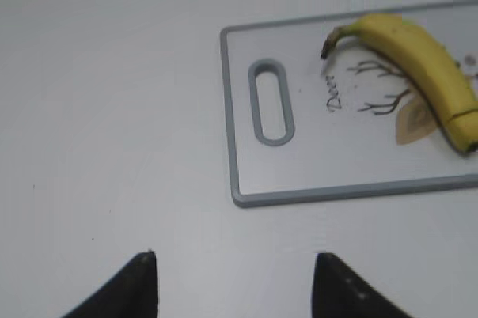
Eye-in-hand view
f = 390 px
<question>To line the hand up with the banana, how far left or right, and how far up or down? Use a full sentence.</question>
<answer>The lateral and vertical move bringing the gripper in line with the banana is 175 millimeters to the right and 60 millimeters up.</answer>
